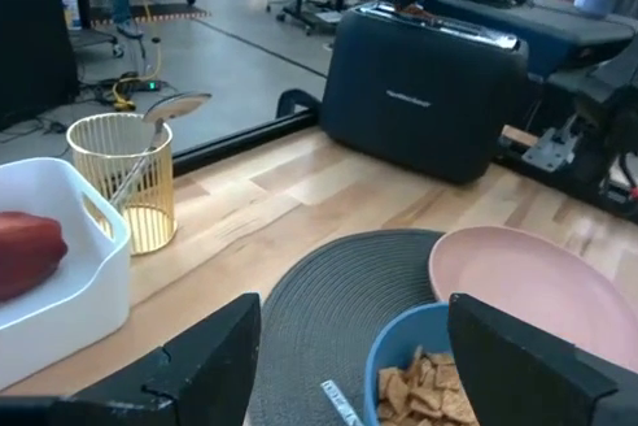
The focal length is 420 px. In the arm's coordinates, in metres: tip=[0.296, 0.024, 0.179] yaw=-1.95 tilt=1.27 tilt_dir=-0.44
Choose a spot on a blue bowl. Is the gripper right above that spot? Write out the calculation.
Blue bowl: pixel (415, 330)
Going straight down, the gripper lands: below the picture
Gap right in the picture ≈ 0.082 m
Gap up in the picture ≈ 0.112 m
Picture right, in the arm's axes = (cos(yaw), sin(yaw)) = (cos(-1.95), sin(-1.95)) = (-0.370, -0.929)
Picture up, in the arm's axes = (-sin(yaw), cos(yaw)) = (0.929, -0.370)
Move = gap right · picture right + gap up · picture up = 0.082 · (-0.370, -0.929) + 0.112 · (0.929, -0.370) = (0.074, -0.118) m
Goal = tip + move = (0.296, 0.024) + (0.074, -0.118) = (0.370, -0.094) m
Length of the move = √(0.074² + (-0.118)²) = 0.139 m
Lined up (within 0.02 m)? 0.139 ≥ 0.02, so no
